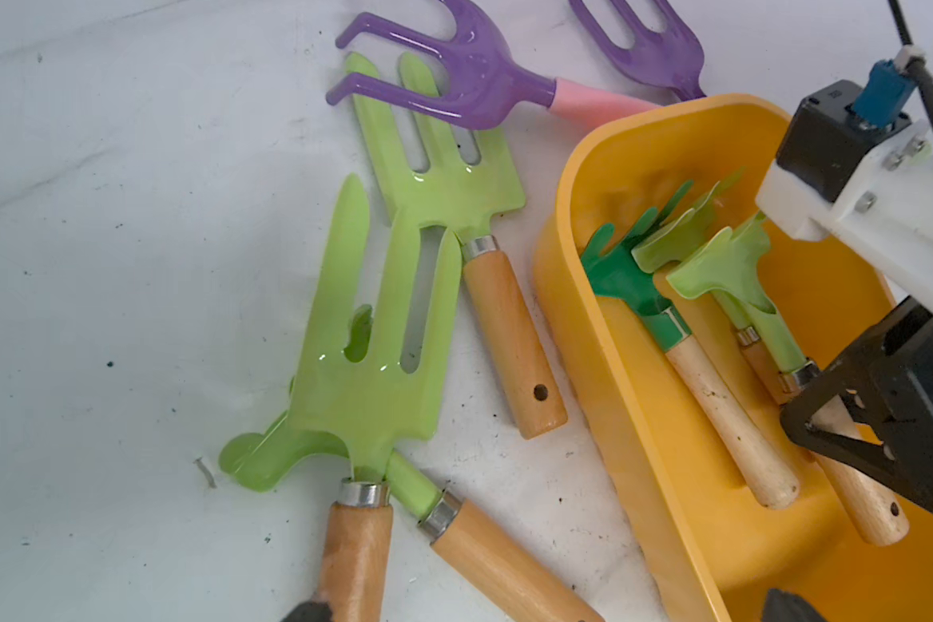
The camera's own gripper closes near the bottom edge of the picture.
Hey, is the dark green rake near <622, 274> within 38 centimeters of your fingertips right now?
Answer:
Yes
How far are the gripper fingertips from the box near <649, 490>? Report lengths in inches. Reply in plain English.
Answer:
The Euclidean distance from the gripper fingertips to the box near <649, 490> is 4.9 inches.
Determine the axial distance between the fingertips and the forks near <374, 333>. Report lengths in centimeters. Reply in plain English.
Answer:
The remaining forward travel before the fingers are even with the forks near <374, 333> is 12.7 centimeters.
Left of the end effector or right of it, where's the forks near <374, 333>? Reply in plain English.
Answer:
To center on the forks near <374, 333>, the arm must translate left.
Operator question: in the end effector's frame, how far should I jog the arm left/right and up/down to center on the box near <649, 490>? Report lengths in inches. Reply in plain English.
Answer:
To line the gripper up with the box near <649, 490> in its own frame, it should move 1.8 inches right and 2.6 inches down.
